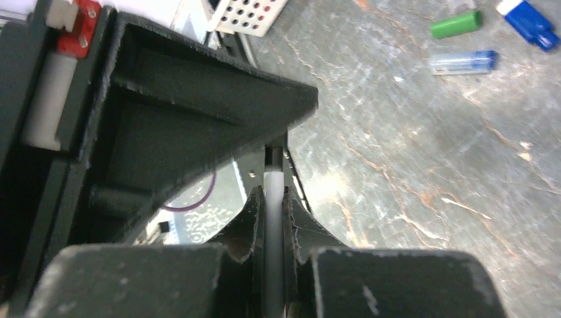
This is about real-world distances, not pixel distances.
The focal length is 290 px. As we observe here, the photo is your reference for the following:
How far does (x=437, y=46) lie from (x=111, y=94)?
23.5 centimetres

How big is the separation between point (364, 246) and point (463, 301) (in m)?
0.278

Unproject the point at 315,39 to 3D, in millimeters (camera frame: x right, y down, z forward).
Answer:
(41, -137, 326)

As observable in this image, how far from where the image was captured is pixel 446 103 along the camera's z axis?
0.734 ft

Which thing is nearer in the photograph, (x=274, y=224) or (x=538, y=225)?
(x=274, y=224)

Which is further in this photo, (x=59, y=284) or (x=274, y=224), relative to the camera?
(x=274, y=224)

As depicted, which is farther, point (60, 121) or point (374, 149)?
point (374, 149)

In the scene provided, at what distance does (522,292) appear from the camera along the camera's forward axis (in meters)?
0.194

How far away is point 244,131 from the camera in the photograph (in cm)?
11.9

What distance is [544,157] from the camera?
0.595 ft

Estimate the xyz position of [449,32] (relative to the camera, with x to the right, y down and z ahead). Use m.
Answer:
(0.128, -0.096, 0.213)

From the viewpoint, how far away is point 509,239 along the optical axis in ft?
0.649

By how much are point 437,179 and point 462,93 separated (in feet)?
0.227

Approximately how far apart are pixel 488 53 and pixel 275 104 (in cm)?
17.0

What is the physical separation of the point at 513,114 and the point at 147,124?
22.6cm

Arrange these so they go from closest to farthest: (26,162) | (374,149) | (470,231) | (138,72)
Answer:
1. (26,162)
2. (138,72)
3. (470,231)
4. (374,149)

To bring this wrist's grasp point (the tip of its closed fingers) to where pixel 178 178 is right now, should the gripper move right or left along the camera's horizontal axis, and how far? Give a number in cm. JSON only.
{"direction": "left", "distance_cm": 3.7}

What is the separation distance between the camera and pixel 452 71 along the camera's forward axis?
0.714 feet

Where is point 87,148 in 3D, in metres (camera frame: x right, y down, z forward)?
(-0.060, -0.003, 0.088)

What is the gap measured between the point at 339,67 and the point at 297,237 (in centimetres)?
25.6

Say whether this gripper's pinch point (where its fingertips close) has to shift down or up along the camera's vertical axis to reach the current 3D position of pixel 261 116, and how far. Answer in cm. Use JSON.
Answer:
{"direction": "up", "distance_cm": 3.5}

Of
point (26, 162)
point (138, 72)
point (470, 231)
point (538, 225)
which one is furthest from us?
point (470, 231)

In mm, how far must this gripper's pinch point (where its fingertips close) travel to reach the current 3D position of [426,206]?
157

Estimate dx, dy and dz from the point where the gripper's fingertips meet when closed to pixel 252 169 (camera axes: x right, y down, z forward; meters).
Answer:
(-0.038, -0.003, 0.278)

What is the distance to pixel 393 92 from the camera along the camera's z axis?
0.257 metres

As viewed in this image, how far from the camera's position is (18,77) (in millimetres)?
77

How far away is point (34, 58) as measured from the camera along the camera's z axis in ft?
0.257
